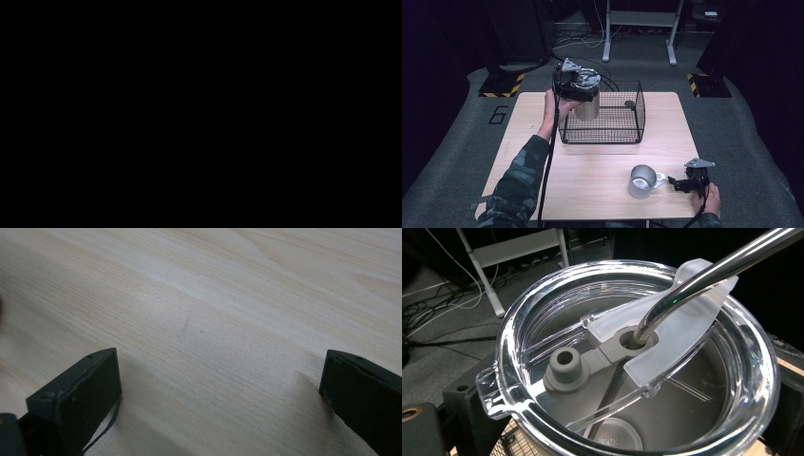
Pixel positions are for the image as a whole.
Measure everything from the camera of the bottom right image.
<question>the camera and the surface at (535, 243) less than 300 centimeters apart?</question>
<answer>Yep.</answer>
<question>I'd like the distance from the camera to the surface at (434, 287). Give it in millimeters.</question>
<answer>It's 1809 millimeters away.</answer>
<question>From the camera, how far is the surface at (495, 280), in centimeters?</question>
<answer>Roughly 193.2 centimeters.</answer>
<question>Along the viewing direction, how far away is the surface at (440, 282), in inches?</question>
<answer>Roughly 71.9 inches from the viewpoint.</answer>
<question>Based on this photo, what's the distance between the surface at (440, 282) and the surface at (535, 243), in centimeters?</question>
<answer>Straight line: 92.4 centimeters.</answer>
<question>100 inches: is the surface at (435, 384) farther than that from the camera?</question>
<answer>Nope.</answer>
